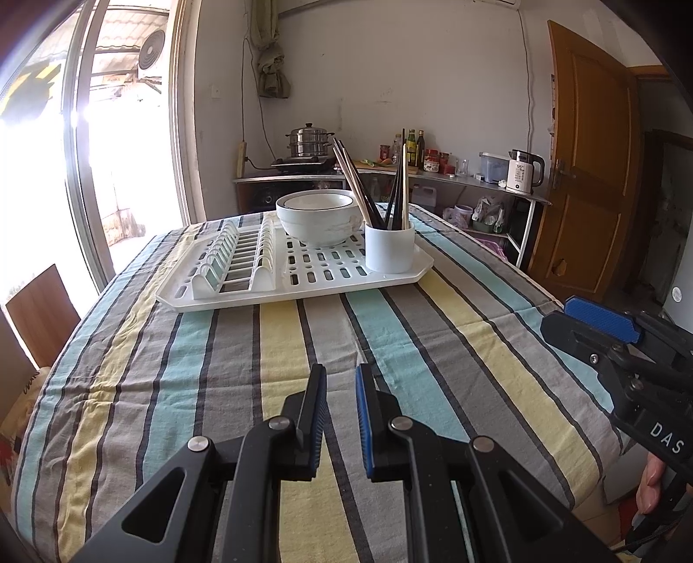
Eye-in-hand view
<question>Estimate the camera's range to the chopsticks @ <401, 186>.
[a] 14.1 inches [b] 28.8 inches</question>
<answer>[a]</answer>
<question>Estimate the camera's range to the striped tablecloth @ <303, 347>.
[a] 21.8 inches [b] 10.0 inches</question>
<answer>[b]</answer>
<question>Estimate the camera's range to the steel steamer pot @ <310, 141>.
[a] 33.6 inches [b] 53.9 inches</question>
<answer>[b]</answer>
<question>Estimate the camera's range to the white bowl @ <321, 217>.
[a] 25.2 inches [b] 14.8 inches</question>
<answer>[b]</answer>
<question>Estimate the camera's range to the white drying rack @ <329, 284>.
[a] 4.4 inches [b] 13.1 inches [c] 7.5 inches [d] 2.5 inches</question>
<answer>[b]</answer>
